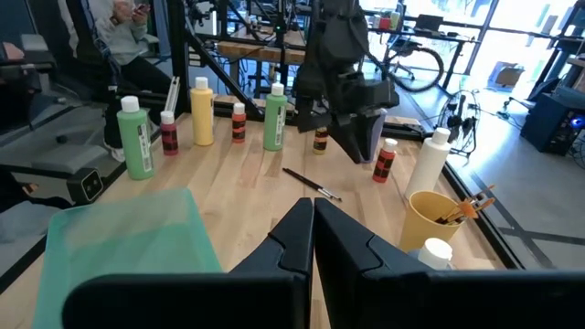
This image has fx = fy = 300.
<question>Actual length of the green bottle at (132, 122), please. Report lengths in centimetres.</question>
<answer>16.4 centimetres</answer>
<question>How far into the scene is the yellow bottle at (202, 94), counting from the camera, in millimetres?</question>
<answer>665 millimetres</answer>
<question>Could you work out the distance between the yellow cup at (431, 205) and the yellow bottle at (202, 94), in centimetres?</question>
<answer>51.4 centimetres</answer>
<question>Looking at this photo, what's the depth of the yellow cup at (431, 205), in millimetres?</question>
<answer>477 millimetres</answer>
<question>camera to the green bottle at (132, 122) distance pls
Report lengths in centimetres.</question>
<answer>53.5 centimetres</answer>
